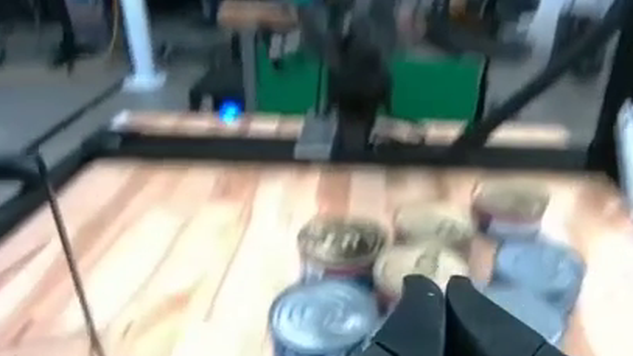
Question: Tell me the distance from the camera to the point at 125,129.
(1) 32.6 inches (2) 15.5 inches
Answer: 1

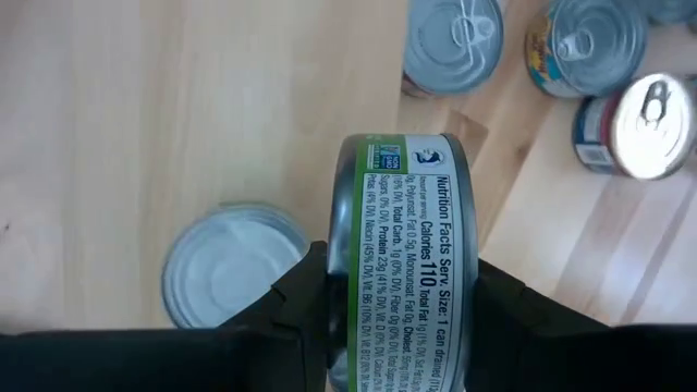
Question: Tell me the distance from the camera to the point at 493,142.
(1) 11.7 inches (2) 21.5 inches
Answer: 1

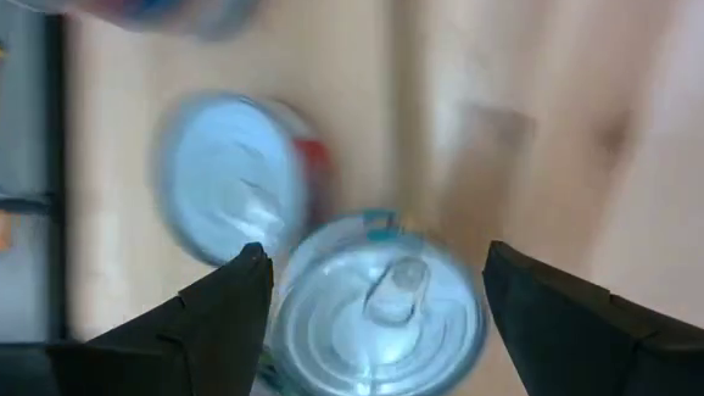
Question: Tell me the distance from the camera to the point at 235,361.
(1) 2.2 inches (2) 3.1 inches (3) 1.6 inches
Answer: 2

